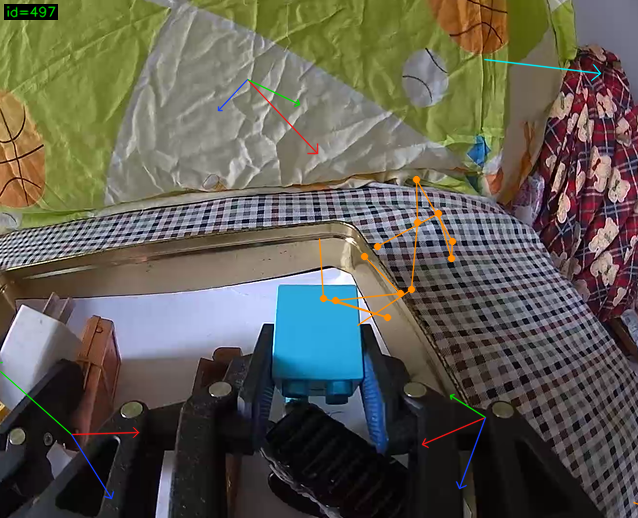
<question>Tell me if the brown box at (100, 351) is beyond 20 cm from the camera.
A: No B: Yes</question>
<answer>A</answer>
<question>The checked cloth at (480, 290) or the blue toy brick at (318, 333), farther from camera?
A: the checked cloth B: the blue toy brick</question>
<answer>A</answer>
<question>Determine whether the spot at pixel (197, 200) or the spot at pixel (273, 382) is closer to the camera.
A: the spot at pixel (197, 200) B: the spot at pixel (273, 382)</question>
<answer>B</answer>
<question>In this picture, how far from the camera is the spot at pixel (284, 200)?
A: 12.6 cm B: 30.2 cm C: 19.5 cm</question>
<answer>B</answer>
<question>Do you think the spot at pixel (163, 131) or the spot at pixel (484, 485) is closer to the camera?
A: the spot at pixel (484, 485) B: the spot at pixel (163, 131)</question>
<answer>A</answer>
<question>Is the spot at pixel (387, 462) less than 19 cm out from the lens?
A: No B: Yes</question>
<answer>B</answer>
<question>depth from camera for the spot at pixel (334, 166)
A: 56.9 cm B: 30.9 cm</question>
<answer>B</answer>
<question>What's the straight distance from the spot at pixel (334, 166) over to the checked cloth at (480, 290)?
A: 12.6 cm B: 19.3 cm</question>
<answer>B</answer>
